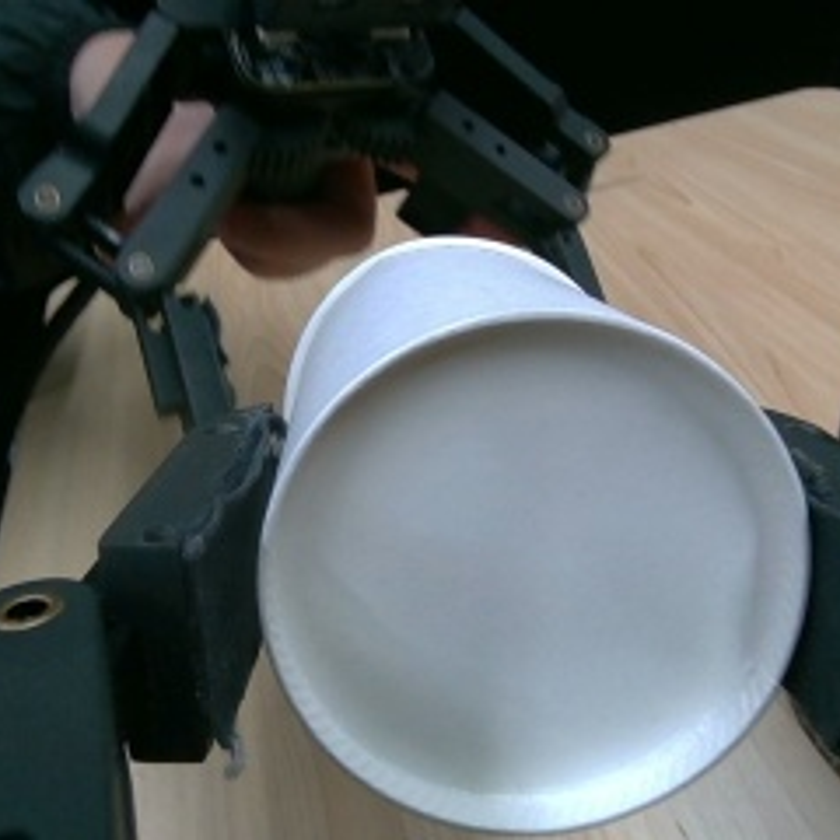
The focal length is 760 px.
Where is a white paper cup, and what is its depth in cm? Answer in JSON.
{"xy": [533, 586], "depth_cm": 7.7}
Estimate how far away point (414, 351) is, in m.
0.071
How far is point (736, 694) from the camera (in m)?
0.079
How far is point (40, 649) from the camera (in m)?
0.061
